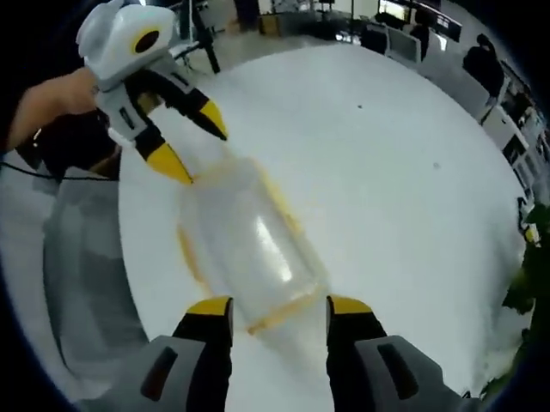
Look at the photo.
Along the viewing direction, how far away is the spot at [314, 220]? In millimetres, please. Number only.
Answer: 241
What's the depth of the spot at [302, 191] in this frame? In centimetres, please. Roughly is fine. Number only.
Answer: 26
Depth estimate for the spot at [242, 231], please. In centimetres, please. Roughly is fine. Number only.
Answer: 25
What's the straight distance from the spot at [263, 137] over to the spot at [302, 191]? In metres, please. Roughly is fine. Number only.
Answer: 0.13
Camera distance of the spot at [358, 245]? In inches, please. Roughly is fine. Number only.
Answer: 9
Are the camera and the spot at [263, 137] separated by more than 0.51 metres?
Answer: No
